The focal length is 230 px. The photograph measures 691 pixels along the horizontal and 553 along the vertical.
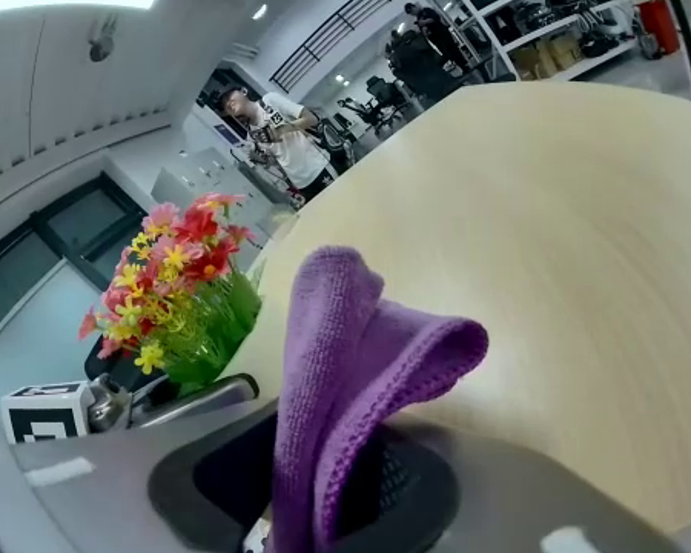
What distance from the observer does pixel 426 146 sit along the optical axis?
46.9cm

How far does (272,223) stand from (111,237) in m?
2.339

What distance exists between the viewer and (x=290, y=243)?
0.703m

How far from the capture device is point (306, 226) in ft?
2.312

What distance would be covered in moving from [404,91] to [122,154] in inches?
214.91

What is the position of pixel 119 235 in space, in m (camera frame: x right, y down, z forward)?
(-2.425, -0.486, 1.803)

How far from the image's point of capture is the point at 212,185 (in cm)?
213.3

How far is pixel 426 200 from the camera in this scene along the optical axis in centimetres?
31.3

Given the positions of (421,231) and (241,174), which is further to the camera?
(241,174)

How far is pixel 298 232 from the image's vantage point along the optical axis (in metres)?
0.729

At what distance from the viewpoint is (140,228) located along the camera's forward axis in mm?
2061

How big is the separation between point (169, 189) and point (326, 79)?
19.597 feet

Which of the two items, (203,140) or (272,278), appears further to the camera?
(203,140)

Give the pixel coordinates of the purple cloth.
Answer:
(357, 344)

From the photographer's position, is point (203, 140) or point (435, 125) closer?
point (435, 125)

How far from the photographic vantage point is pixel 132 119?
1.896 meters

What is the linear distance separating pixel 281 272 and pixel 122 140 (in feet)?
10.305

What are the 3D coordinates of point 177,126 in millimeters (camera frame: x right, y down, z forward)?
(-2386, -2272, 2553)
